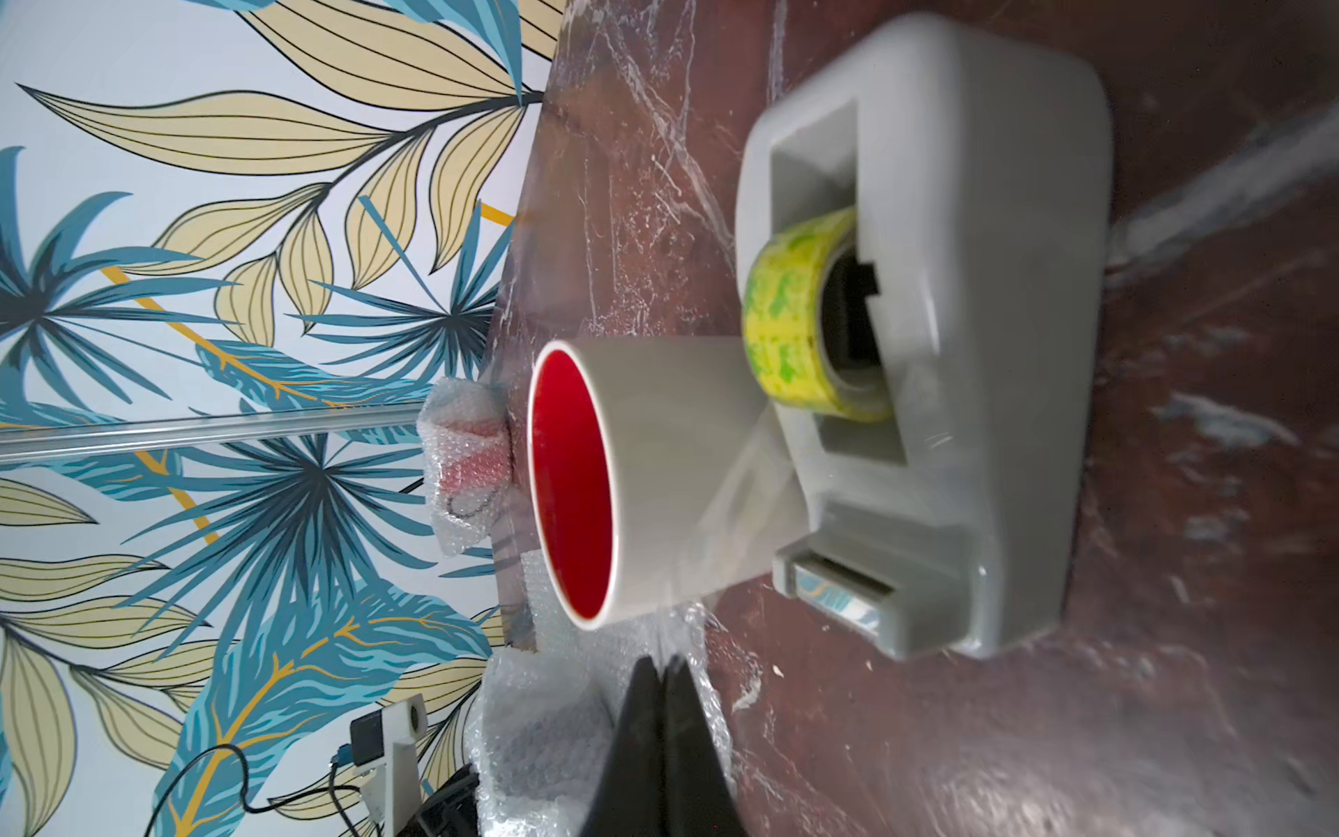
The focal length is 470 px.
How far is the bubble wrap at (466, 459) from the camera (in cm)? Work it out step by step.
Physical size ≈ 20.6 cm
Edge pixels: (456, 379), (477, 543)
Apparent size = √((477 − 456)² + (543 − 379)²) = 165 px
Depth = focal length × physical size / apparent size = 470 × 20.6 / 165 = 58.7 cm
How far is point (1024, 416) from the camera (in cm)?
8.7
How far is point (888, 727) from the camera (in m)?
0.15
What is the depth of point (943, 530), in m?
0.10
